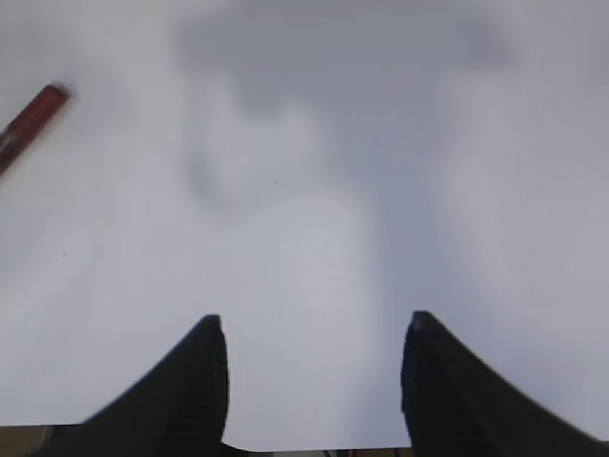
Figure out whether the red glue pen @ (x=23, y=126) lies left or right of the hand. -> left
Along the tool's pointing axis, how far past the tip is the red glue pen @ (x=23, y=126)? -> 17.4 centimetres
